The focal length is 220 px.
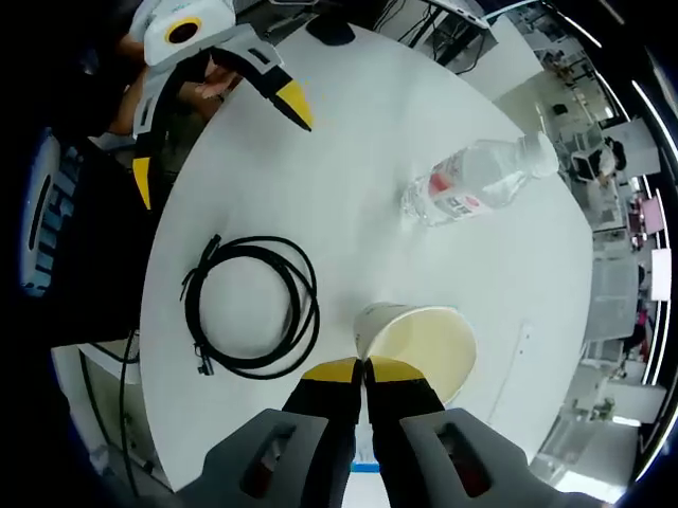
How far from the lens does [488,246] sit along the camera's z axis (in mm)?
303

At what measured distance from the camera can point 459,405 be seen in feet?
0.904

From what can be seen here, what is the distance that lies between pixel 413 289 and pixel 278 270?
0.151 meters

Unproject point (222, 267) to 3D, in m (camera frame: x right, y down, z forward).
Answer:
(-0.135, 0.009, 0.191)

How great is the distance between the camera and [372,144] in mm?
249

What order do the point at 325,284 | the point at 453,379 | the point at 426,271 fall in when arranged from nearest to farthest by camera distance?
the point at 453,379
the point at 325,284
the point at 426,271

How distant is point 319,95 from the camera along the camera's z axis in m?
0.231

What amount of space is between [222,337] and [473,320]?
0.316 metres

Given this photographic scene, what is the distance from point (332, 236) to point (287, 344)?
0.116m

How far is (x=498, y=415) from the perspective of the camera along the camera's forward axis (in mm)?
314

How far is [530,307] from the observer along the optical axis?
1.124ft

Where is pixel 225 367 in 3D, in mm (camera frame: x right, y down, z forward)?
(-138, 112, 178)

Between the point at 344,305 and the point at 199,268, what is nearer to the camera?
the point at 199,268

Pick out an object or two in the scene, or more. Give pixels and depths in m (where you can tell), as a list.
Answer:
- clear water bottle (477, 185)
- round white table (350, 159): 0.239 m
- coiled black cable (249, 318)
- white paper cup (418, 344)

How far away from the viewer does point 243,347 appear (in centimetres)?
19.1

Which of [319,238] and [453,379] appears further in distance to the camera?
[319,238]

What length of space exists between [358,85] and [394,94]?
0.056 meters

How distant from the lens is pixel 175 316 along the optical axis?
169 mm
